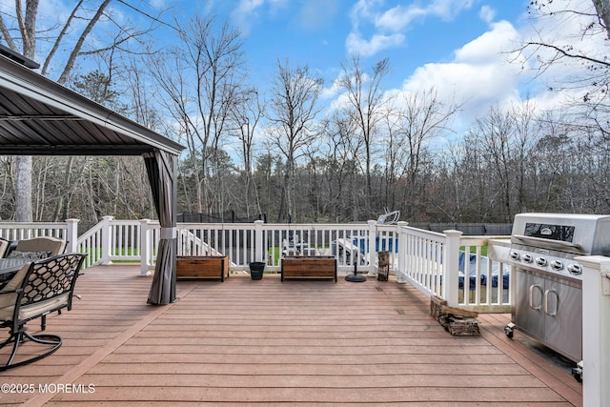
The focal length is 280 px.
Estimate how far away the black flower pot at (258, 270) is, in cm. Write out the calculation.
Opposite edges: (256, 261), (256, 280)
Physical size ≈ 33.1 cm
Size in pixels = 280 - 261 = 19 px
Distance from the camera = focal length · physical size / size in pixels = 280 · 33.1 / 19 = 487.8 cm
